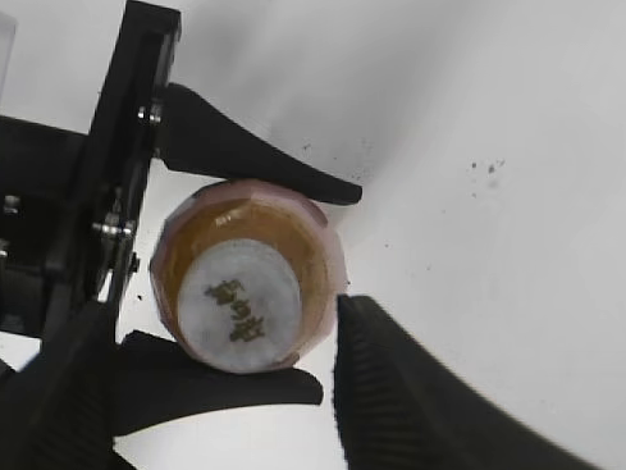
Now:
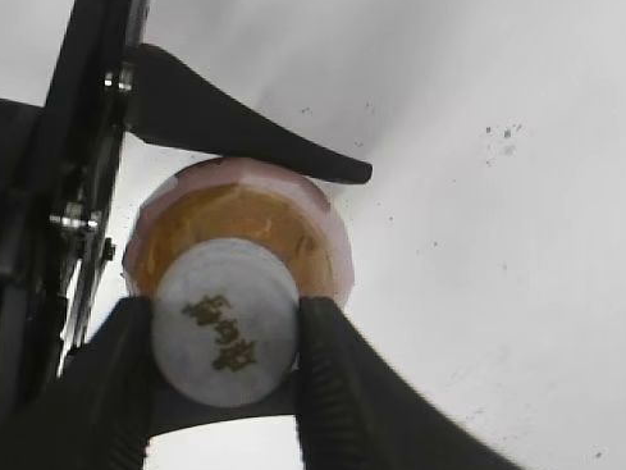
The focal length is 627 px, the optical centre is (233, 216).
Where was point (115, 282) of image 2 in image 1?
[132, 301]
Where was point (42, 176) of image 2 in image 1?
[87, 190]
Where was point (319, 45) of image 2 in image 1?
[320, 87]
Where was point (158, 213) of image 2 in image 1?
[179, 224]
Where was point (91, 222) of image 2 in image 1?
[126, 229]
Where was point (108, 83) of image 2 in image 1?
[141, 116]
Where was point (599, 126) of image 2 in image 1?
[575, 162]
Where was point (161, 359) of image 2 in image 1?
[189, 328]
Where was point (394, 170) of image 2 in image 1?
[389, 201]
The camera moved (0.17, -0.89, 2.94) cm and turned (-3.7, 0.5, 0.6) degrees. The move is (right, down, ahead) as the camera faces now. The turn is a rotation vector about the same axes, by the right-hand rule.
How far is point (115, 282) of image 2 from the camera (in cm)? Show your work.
Same point in image 1: (132, 301)
Lens distortion: small
Without the rotation = (132, 301) rotated by (3.7, -0.5, -0.6) degrees = (128, 261)
Shift in y = 261 - 282 = -21 px
Pixels from centre = 261 - 216 = 45 px
Depth = (focal length * move down - pixels from centre * move ahead) / shift = (627 * (-0.89) - 45 * 2.94) / (-21) = (-558.03 - 132.3) / (-21) = -690.33 / (-21) = 32.9 cm
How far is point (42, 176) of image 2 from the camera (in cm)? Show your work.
Same point in image 1: (87, 190)
Lens distortion: small
Without the rotation = (87, 190) rotated by (3.7, -0.5, -0.6) degrees = (80, 151)
Shift in x = 80 - 42 = 38 px
Pixels from centre = 80 - 233 = -153 px
Depth = (focal length * move right - pixels from centre * move ahead) / shift = (627 * 0.17 - (-153) * 2.94) / 38 = (106.59 - (-449.82)) / 38 = 556.41 / 38 = 14.6 cm
